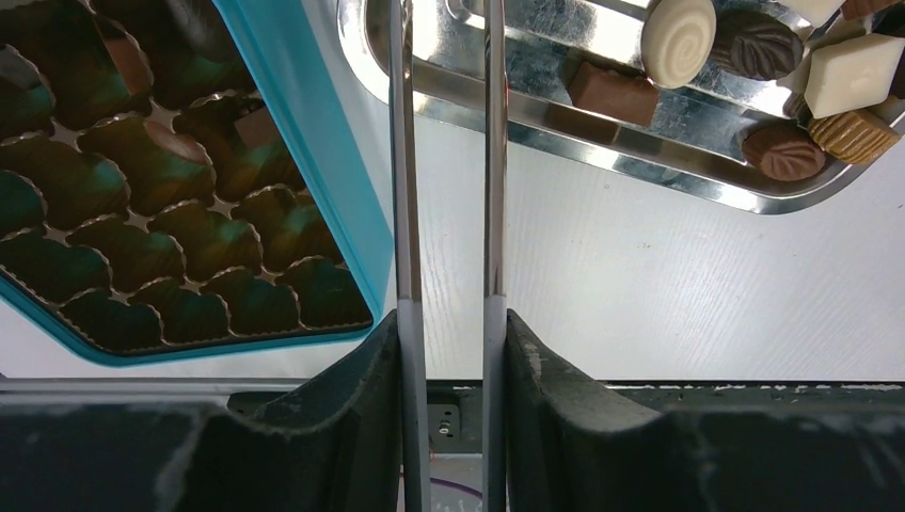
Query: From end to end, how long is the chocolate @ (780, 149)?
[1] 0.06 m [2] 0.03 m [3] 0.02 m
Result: [2]
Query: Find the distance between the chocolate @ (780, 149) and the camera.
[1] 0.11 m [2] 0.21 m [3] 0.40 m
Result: [2]
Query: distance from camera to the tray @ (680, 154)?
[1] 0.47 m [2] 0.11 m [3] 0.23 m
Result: [3]
